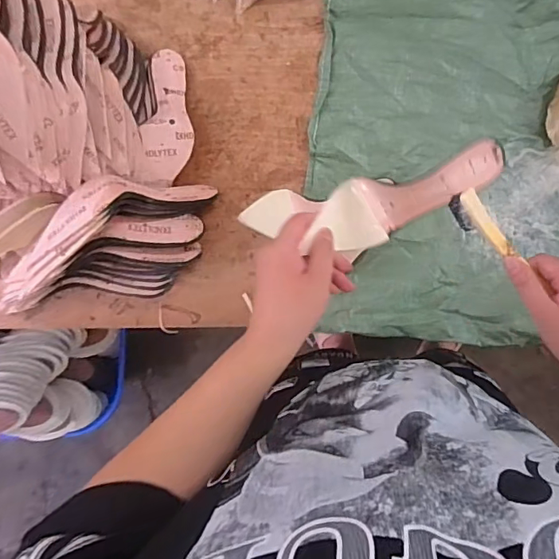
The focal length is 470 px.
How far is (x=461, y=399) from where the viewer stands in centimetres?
40.3

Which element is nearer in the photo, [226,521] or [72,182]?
[226,521]

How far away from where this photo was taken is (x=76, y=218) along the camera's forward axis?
0.58 m

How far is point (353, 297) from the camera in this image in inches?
26.37

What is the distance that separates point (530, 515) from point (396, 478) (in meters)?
0.07

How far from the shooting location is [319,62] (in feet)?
2.17

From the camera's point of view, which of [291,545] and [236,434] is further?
[236,434]

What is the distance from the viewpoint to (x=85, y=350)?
1252mm

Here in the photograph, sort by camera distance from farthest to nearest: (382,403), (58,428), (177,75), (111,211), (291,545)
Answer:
(58,428)
(177,75)
(111,211)
(382,403)
(291,545)

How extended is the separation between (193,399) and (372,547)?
0.723 feet

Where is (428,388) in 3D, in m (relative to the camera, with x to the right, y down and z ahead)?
(0.130, 0.091, 0.402)

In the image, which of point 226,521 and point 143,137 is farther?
point 143,137

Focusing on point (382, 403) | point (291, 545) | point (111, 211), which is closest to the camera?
point (291, 545)

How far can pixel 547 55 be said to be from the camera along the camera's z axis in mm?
590

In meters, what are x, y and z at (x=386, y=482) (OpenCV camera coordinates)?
(0.063, 0.111, 0.276)

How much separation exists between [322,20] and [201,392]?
0.55m

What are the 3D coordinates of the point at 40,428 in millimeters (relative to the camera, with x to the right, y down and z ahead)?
(-487, 297, 1178)

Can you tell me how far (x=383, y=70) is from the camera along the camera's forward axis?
0.64 m

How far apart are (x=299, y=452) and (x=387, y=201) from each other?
0.28 m

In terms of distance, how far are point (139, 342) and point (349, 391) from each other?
3.749 feet

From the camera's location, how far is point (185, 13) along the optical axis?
2.300 ft

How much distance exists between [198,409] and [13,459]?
53.57 inches

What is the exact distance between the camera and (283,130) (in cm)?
68.4
